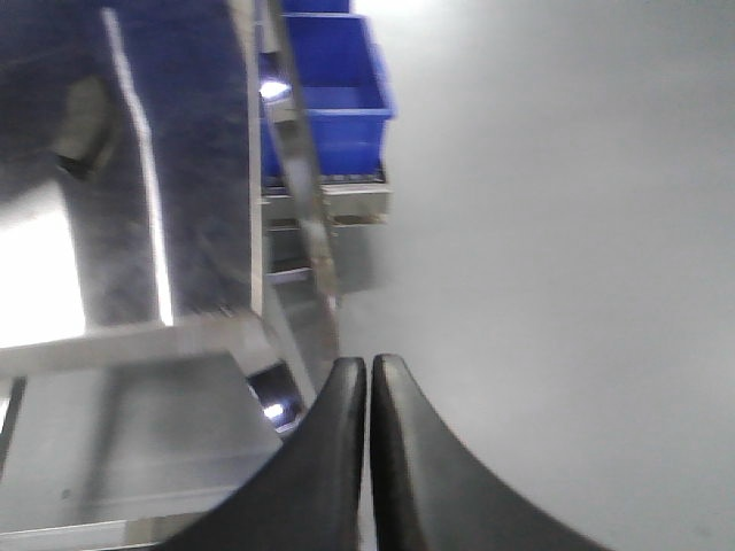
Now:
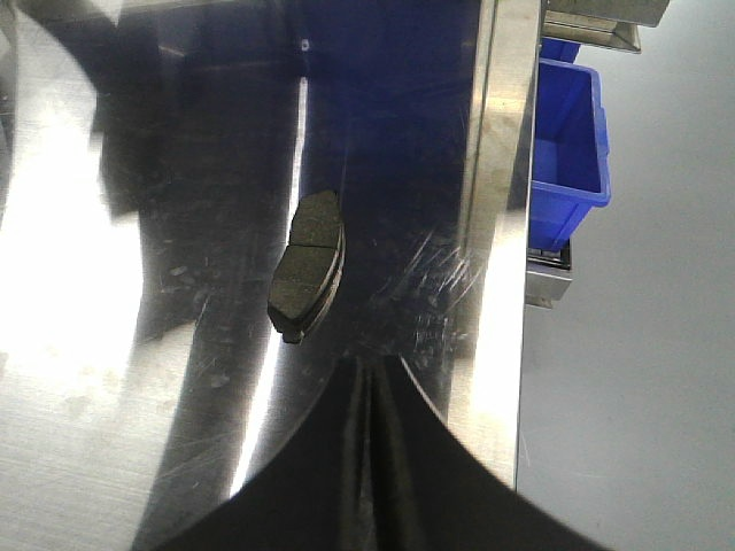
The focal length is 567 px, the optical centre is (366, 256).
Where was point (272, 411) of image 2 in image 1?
[74, 221]
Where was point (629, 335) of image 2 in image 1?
[453, 229]
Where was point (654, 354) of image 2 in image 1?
[474, 238]
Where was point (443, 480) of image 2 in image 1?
on the gripper
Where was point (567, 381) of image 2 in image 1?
[413, 279]
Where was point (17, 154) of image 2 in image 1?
out of view
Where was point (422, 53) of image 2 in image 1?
out of view
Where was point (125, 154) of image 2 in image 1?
out of view
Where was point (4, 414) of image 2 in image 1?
out of view
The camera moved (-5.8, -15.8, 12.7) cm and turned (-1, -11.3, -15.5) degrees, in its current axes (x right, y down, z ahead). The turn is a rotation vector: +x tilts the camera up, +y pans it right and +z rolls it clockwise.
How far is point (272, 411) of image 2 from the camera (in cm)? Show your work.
In image 1: (74, 221)
Lens distortion: small
With the camera's turn undone = (74, 221) rotated by (1, 11.3, 15.5) degrees = (222, 157)
Parallax in y = 157 - 411 = -254 px
Pixels from centre = 157 - 256 = -99 px
Depth = (focal length * move down - pixels from centre * move ahead) / parallax = (567 * (-15.8) - (-99) * 12.7) / (-254) = (-8958.6 - (-1257.3)) / (-254) = -7701.3 / (-254) = 30.3 cm
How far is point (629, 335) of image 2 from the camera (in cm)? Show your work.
In image 1: (453, 229)
Lens distortion: small
With the camera's turn undone = (453, 229) rotated by (1, 11.3, 15.5) degrees = (577, 259)
Parallax in y = 259 - 335 = -76 px
Pixels from centre = 259 - 256 = 3 px
Depth = (focal length * move down - pixels from centre * move ahead) / parallax = (567 * (-15.8) - 3 * 12.7) / (-76) = (-8958.6 - 38.1) / (-76) = -8996.7 / (-76) = 118.4 cm
